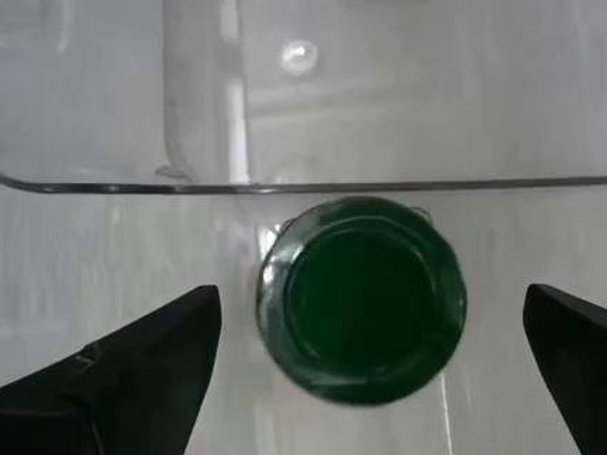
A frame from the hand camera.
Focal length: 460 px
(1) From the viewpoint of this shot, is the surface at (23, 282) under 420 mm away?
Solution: yes
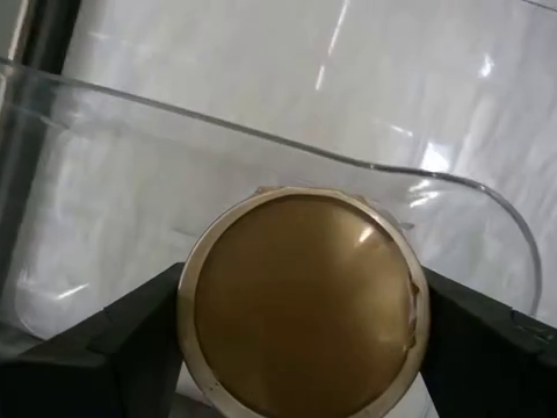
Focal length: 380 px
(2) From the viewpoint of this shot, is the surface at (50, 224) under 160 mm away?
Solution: no
